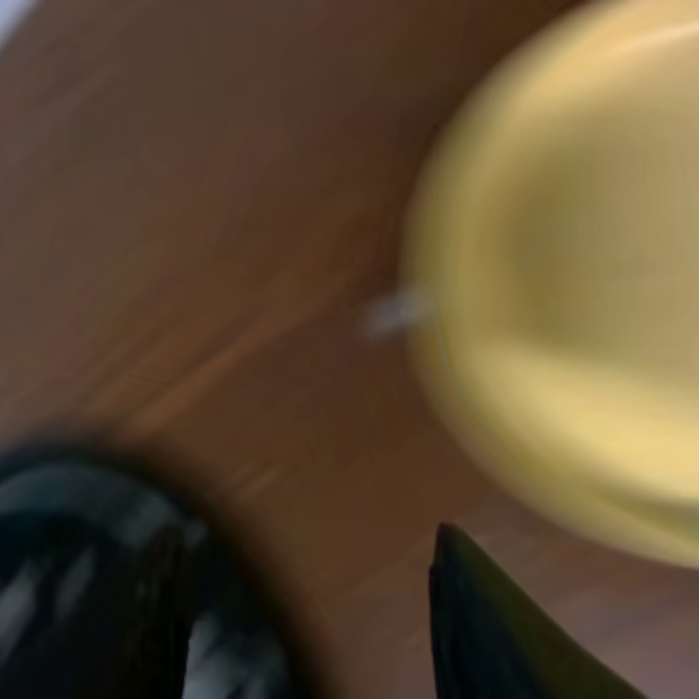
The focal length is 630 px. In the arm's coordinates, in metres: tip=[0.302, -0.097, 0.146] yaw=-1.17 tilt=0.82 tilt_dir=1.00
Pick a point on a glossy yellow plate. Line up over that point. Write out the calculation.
Glossy yellow plate: pixel (668, 243)
Where the gripper would land: (527, 525)
Gap right in the picture ≈ 0.054 m
Gap up in the picture ≈ 0.097 m
Picture right, in the arm's axes = (cos(yaw), sin(yaw)) = (cos(-1.17), sin(-1.17)) = (0.390, -0.921)
Picture up, in the arm's axes = (-sin(yaw), cos(yaw)) = (0.921, 0.390)
Move = gap right · picture right + gap up · picture up = 0.054 · (0.390, -0.921) + 0.097 · (0.921, 0.390) = (0.110, -0.012) m
New position = tip + move = (0.302, -0.097) + (0.110, -0.012) = (0.412, -0.109) m
Distance to move = √(0.110² + (-0.012)²) = 0.111 m
Lined up before the move (within 0.02 m)? 0.111 ≥ 0.02, so no
